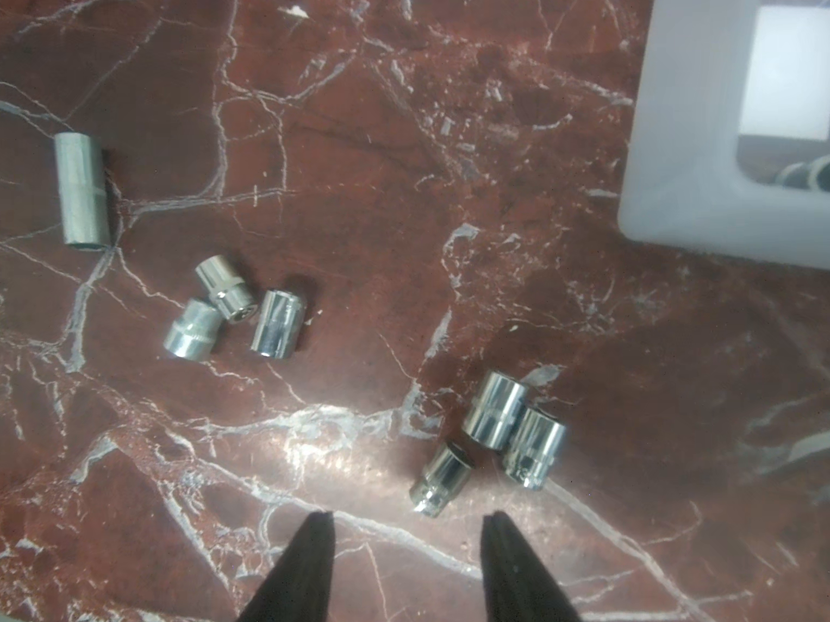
Is the chrome socket near (448,469) left or right of the robot hand? -> right
The chrome socket near (448,469): still ahead of the fingertips after they advance 70 millimetres in the direction they face? Return a boolean. -> false
